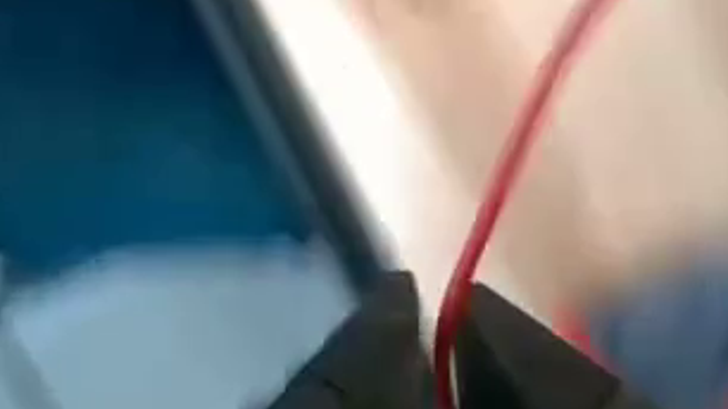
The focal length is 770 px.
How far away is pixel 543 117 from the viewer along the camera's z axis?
171 mm

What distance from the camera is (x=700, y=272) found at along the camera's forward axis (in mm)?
164

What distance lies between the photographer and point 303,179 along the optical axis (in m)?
0.215

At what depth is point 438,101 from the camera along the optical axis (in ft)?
0.602

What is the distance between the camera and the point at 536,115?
0.172m

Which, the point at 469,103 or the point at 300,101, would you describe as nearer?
the point at 469,103

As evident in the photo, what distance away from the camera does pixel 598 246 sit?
175mm

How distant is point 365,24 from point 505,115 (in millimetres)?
41

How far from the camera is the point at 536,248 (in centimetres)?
18.4

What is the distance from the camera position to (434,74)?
0.181 metres

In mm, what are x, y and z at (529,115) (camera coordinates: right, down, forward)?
(37, -20, 173)

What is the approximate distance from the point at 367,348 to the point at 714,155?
10.3cm

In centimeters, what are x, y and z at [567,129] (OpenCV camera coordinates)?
(4.5, -1.7, 16.9)

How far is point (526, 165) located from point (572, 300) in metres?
0.035

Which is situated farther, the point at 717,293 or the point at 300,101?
the point at 300,101

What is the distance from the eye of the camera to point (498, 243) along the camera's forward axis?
0.621 ft

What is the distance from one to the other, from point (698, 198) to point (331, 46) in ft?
0.308

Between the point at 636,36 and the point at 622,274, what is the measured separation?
0.054 meters

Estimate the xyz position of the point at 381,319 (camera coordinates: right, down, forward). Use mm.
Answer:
(2, 13, 90)

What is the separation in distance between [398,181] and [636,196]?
0.060 meters
